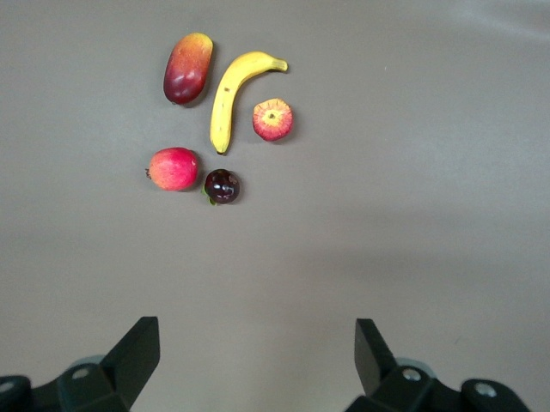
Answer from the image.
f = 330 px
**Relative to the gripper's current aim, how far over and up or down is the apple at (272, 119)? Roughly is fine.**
right: 2 mm, up: 173 mm

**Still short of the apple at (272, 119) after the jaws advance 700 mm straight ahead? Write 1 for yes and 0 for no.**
0

